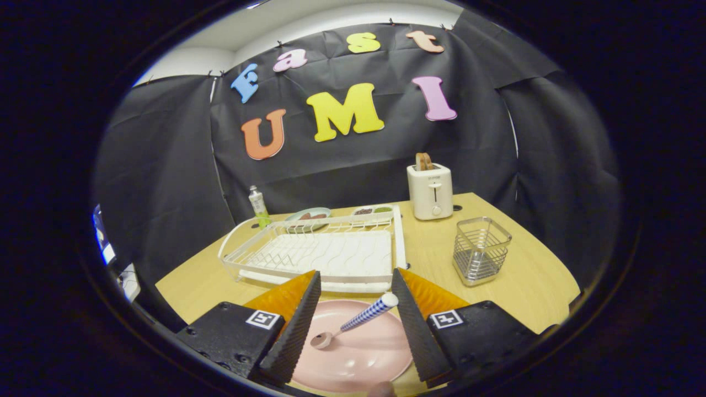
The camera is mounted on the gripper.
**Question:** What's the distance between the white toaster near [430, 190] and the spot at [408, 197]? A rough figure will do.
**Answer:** roughly 35 cm

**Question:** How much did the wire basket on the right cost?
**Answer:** Can't tell from the photo

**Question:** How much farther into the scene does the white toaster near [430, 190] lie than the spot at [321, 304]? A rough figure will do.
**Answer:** Looks like 25 cm.

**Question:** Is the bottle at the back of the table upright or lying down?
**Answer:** Standing upright

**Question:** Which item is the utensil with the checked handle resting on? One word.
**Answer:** plate

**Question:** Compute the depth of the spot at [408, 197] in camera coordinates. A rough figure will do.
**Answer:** Close to 82 cm.

